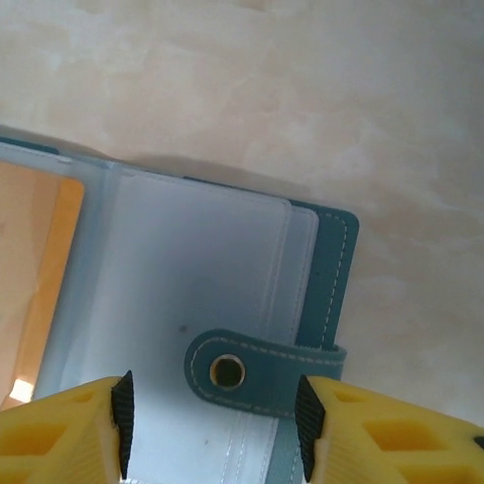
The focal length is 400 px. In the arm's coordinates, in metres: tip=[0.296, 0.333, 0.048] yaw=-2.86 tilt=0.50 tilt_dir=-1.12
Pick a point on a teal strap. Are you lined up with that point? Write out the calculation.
Teal strap: pixel (264, 370)
Where the gripper would land: (220, 370)
Gap right in the image ≈ 0.013 m
Gap up in the image ≈ -0.001 m
Image right, in the arm's axes = (cos(yaw), sin(yaw)) = (cos(-2.86), sin(-2.86)) = (-0.961, -0.278)
Image up, in the arm's axes = (-sin(yaw), cos(yaw)) = (0.278, -0.961)
Move = gap right × image right + gap up × image up = 0.013 × (-0.961, -0.278) + (-0.001) × (0.278, -0.961) = (-0.013, -0.003) m
Goal = tip + move = (0.296, 0.333) + (-0.013, -0.003) = (0.283, 0.330) m
Distance to move = √((-0.013)² + (-0.003)²) = 0.013 m
Lined up (within 0.02 m)? 0.013 < 0.02, so yes
